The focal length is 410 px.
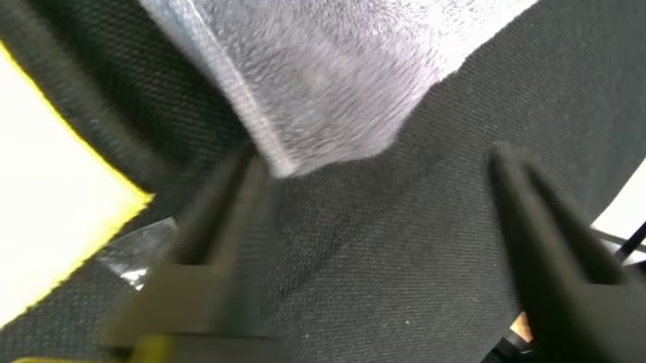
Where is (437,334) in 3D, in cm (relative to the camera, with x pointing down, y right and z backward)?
(7.4, 5.5, -19.2)

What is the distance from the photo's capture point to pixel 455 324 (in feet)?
0.649

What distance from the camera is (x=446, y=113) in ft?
0.542

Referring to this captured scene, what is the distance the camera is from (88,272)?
0.105 m

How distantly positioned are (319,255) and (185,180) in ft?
0.184

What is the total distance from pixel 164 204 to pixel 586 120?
0.748 ft

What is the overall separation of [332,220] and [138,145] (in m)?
0.074

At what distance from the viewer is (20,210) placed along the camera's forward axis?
84mm

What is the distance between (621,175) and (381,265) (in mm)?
205

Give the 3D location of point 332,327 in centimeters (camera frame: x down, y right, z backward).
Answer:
(5.7, 0.4, -15.6)

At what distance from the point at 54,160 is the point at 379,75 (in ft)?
0.317

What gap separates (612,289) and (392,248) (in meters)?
0.093

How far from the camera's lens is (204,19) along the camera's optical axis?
4.13 inches

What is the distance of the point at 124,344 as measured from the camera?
0.213 feet

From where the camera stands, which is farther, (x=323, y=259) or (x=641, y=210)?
(x=641, y=210)

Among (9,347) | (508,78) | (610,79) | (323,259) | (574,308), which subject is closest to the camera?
(574,308)

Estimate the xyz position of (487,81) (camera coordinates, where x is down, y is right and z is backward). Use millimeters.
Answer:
(-43, 72, -175)

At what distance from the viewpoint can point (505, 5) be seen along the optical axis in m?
0.161

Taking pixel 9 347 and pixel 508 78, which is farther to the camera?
pixel 508 78

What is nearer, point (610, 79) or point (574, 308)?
point (574, 308)

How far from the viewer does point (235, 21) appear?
0.358 ft

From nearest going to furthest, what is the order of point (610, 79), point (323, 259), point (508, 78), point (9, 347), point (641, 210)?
point (9, 347) < point (323, 259) < point (508, 78) < point (610, 79) < point (641, 210)

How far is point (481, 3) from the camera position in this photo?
0.153 m
